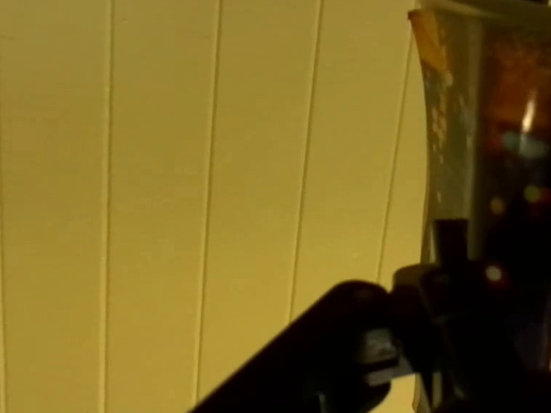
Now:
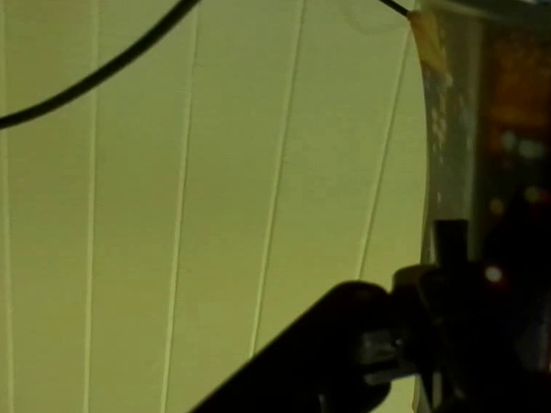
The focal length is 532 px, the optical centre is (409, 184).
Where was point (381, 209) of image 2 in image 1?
[120, 77]
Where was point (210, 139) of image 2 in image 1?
out of view
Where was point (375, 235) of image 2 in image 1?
[118, 104]
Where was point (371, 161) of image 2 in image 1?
[99, 26]
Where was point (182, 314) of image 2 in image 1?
out of view
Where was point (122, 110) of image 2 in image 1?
out of view
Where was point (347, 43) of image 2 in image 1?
out of view
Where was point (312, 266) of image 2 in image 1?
[54, 149]
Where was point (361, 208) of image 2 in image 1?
[98, 78]
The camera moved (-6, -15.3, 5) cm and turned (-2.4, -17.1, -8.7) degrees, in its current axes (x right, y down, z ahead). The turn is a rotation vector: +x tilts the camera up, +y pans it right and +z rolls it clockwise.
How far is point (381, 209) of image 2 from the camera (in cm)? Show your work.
In image 1: (120, 77)
Lens distortion: small
Corrected for the turn = (120, 77) rotated by (2.4, 17.1, 8.7) degrees = (318, 38)
Shift in y = 38 - 209 = -171 px
Pixels from centre = 38 - 184 = -146 px
Depth = (focal length * move down - pixels from centre * move ahead) / shift = (532 * (-15.3) - (-146) * 5) / (-171) = (-8139.6 - (-730)) / (-171) = -7409.6 / (-171) = 43.3 cm
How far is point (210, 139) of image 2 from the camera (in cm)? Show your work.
In image 1: out of view, so can't triangulate
Depth by eye ≈ 43.7 cm
